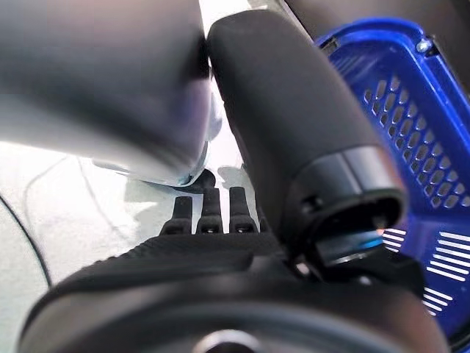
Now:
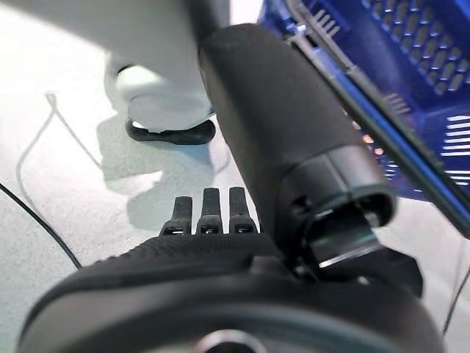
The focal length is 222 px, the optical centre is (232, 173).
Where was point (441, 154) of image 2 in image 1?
[423, 269]
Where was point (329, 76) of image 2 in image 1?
hidden
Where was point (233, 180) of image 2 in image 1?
hidden
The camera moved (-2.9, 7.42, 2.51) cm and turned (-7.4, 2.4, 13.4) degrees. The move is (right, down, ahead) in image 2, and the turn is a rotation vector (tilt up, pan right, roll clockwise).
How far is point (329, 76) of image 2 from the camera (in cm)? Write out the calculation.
Same point in image 1: hidden, so can't triangulate
Depth ≈ 23.3 cm
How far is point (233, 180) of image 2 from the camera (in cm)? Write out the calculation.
Same point in image 1: hidden, so can't triangulate
Depth ≈ 53.0 cm
